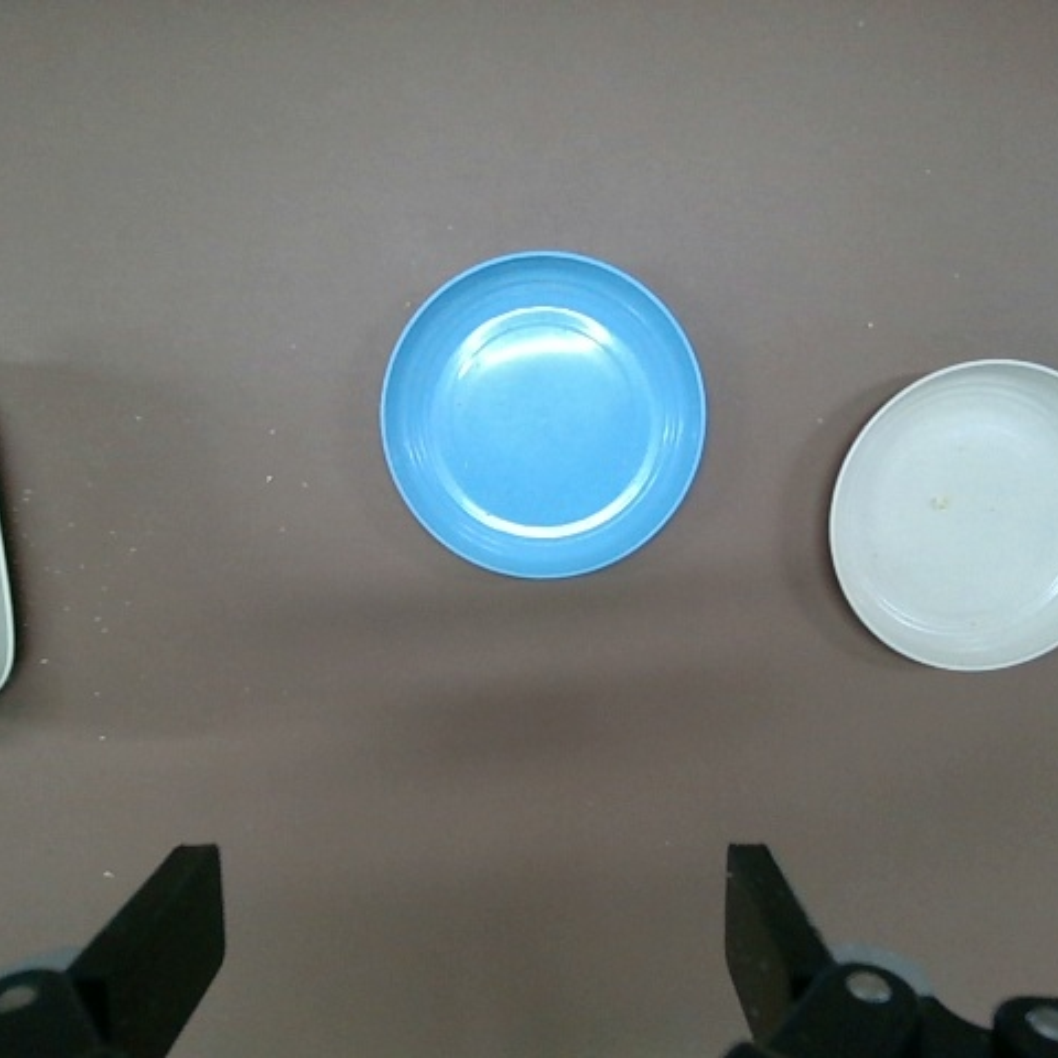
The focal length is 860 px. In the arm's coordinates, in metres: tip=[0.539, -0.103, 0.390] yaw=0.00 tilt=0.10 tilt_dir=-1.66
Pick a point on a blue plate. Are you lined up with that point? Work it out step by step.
Blue plate: at (541, 386)
Going straight down, the gripper lands at: (521, 521)
Gap right in the image ≈ 0.014 m
Gap up in the image ≈ 0.085 m
Image right, in the arm's axes = (cos(yaw), sin(yaw)) = (cos(0.00), sin(0.00)) = (1.000, 0.000)
Image up, in the arm's axes = (-sin(yaw), cos(yaw)) = (0.000, 1.000)
Move = gap right * image right + gap up * image up = 0.014 * (1.000, 0.000) + 0.085 * (0.000, 1.000) = (0.014, 0.085) m
New position = tip + move = (0.539, -0.103) + (0.014, 0.085) = (0.553, -0.018) m
Distance to move = sqrt(0.014^2 + 0.085^2) = 0.086 m
Lined up (within 0.02 m)? 0.086 >= 0.02, so no
